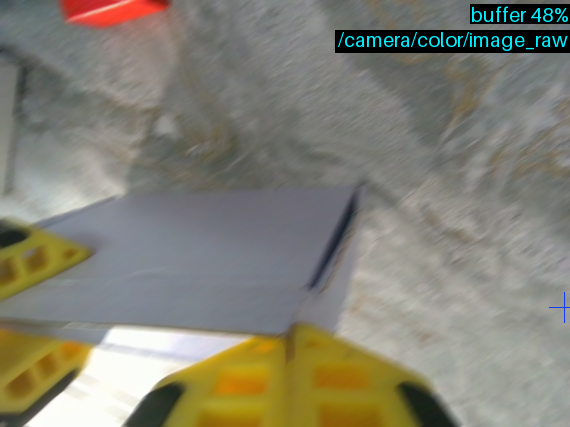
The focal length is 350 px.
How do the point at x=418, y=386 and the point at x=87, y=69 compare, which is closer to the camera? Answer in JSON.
{"estimate": "point at x=418, y=386"}
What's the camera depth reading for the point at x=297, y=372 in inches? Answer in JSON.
{"estimate_in": 2.7}
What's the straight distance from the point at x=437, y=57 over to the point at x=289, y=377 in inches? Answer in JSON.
{"estimate_in": 7.5}
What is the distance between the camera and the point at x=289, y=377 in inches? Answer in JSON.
{"estimate_in": 2.6}
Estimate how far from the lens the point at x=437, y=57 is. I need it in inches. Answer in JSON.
{"estimate_in": 7.5}
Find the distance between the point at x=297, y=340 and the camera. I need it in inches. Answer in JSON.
{"estimate_in": 3.2}
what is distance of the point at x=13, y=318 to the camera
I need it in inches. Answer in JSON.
{"estimate_in": 4.5}
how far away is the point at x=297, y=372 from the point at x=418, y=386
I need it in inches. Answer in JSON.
{"estimate_in": 0.9}
